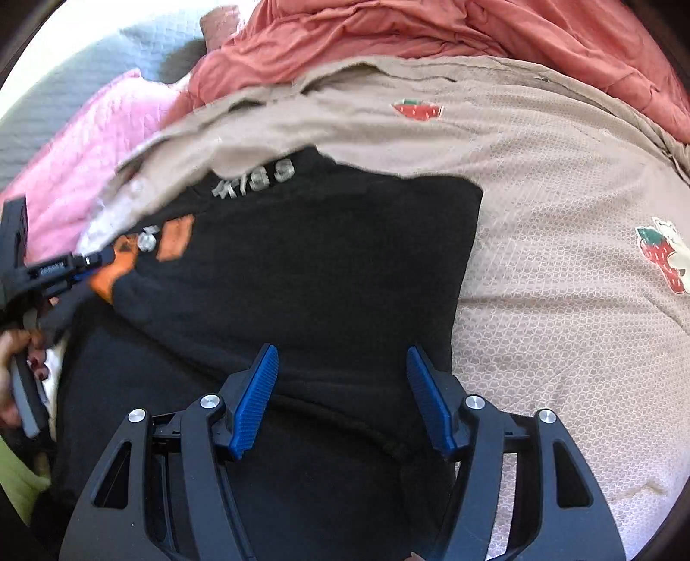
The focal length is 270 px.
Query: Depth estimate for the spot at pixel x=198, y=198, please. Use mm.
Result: Approximately 245 mm.
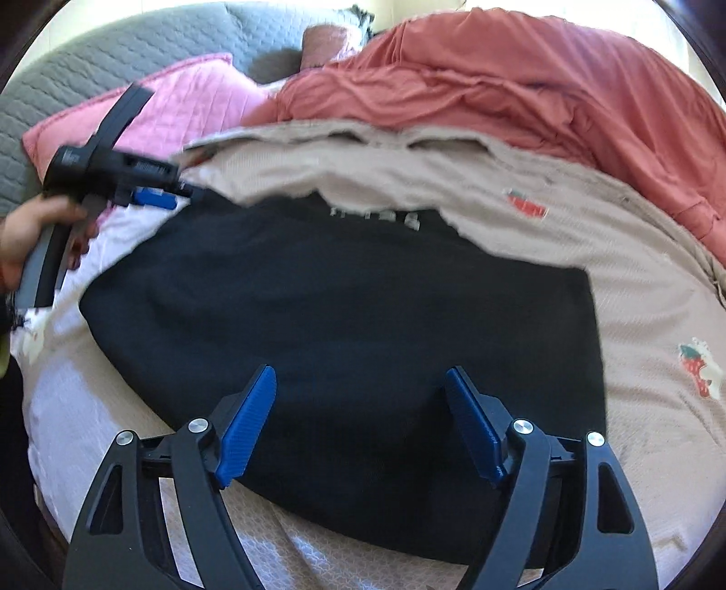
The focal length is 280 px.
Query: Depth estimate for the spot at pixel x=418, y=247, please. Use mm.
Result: Approximately 206 mm.
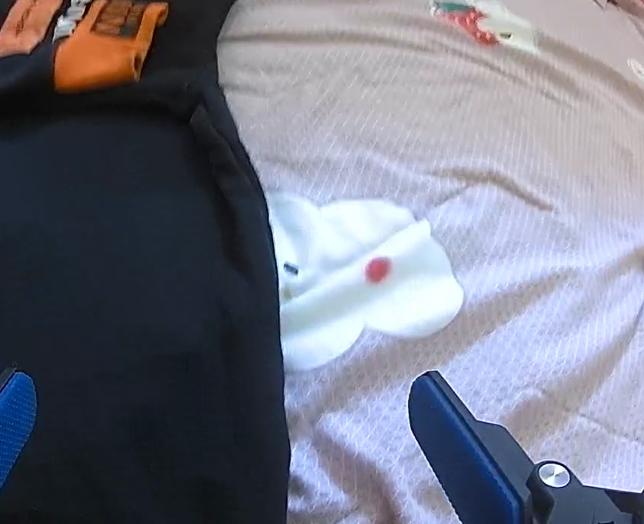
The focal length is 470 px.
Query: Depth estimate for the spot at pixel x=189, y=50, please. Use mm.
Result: Approximately 252 mm.
